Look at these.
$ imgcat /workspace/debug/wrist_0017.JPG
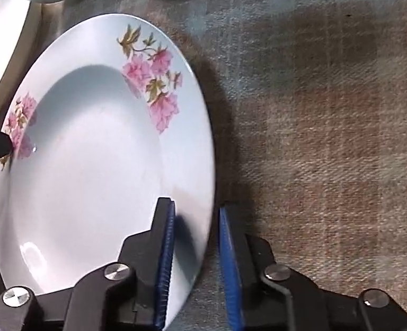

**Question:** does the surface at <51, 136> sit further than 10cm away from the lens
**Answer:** Yes

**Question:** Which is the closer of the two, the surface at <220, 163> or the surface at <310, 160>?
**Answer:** The surface at <310, 160>

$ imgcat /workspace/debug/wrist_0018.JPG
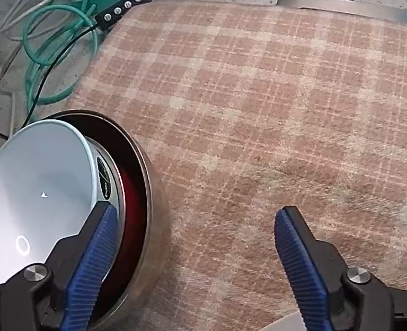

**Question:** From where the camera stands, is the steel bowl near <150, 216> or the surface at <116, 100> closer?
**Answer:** The steel bowl near <150, 216>

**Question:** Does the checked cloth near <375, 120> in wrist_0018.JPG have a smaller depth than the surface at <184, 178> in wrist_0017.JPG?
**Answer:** No

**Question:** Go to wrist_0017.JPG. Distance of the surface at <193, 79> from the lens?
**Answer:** 13.1cm

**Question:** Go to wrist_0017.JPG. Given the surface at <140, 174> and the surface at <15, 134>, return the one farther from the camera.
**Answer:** The surface at <15, 134>

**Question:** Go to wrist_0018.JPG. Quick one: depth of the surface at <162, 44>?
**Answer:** 29.1cm

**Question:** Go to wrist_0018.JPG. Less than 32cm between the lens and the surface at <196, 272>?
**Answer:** Yes

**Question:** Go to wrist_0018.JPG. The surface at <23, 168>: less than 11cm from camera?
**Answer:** No

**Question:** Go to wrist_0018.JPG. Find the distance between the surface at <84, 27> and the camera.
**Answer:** 39.1cm

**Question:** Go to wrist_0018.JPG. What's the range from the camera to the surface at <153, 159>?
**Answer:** 24.9cm

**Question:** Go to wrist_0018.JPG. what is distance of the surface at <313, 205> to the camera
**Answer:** 20.0cm

